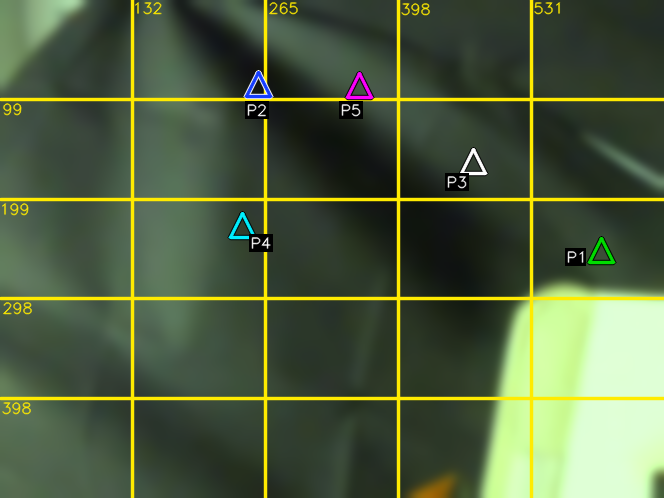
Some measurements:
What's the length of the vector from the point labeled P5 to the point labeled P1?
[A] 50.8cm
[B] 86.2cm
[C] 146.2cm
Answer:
[A] 50.8cm
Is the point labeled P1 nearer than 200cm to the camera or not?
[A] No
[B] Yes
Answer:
[B] Yes
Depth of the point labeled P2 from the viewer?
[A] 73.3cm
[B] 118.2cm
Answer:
[A] 73.3cm
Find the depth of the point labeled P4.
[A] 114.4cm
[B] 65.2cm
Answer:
[B] 65.2cm
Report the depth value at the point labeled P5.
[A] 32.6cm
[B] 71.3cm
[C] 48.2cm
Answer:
[B] 71.3cm
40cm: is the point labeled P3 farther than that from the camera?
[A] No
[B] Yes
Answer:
[B] Yes
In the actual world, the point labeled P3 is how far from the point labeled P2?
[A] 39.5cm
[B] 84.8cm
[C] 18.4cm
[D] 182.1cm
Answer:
[A] 39.5cm
